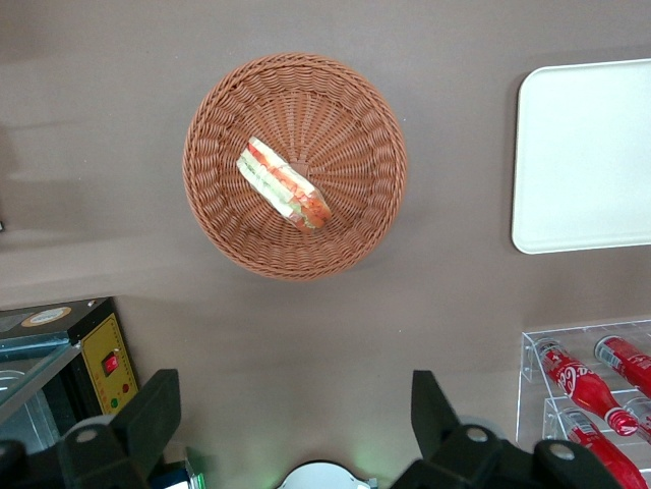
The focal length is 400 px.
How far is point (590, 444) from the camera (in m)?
0.535
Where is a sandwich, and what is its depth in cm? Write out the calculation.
Position in the image: (283, 183)
Edge pixels: (268, 202), (295, 172)
Span in the image = √((295 − 268)² + (202 − 172)²) = 40 px
Actual span ≈ 4.9 cm
Depth = focal length × actual span ÷ span in the image = 400 × 4.9 ÷ 40 = 49.0 cm
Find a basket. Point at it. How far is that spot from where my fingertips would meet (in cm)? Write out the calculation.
Where the fingertips would meet: at (298, 376), depth ≈ 16.3 cm
Basket: at (215, 113), depth ≈ 50.9 cm
Forward = object depth − fingertip depth = 50.9 − 16.3 = 34.6 cm
Right of the fingertips ≈ -13.4 cm
Down from the fingertips ≈ -22.8 cm
Total distance = √(forward² + right² + down²) = √(34.6² + (-13.4)² + (-22.8)²) = 43.5 cm
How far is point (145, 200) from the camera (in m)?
0.577
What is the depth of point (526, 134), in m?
0.563
